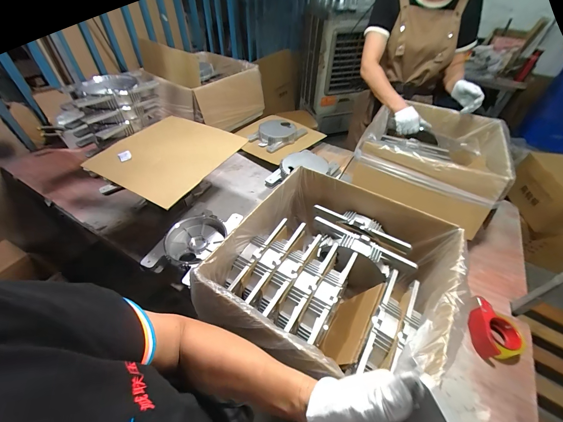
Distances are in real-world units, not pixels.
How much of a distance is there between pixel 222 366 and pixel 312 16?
2634 mm

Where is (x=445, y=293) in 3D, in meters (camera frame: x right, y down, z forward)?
(0.300, 0.151, 0.457)

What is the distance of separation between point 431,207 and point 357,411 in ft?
2.574

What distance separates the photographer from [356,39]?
82.81 inches

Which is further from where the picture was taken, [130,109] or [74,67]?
[74,67]

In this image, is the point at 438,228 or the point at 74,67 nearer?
the point at 438,228

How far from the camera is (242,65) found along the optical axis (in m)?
1.285

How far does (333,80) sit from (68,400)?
2.566 m

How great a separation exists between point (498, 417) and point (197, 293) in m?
0.711

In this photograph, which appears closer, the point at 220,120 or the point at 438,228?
the point at 438,228

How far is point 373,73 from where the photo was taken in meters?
1.042

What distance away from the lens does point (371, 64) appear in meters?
1.031

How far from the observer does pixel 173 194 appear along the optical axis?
2.156 ft

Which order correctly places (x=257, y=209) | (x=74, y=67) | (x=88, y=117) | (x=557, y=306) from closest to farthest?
(x=257, y=209), (x=88, y=117), (x=74, y=67), (x=557, y=306)

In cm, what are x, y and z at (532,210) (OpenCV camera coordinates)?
(148.7, -0.3, 148.2)

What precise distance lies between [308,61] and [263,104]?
121.0 cm

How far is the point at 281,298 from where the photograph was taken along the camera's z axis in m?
0.506

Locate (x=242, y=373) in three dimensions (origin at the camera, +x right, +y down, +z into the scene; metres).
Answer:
(-0.043, 0.180, 0.276)

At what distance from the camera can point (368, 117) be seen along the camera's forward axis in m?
1.188

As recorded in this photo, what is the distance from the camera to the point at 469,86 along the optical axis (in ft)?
2.974

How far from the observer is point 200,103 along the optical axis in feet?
3.381

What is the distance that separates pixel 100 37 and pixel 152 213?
2.870 ft

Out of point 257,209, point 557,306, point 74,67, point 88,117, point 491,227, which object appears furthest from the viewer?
point 557,306
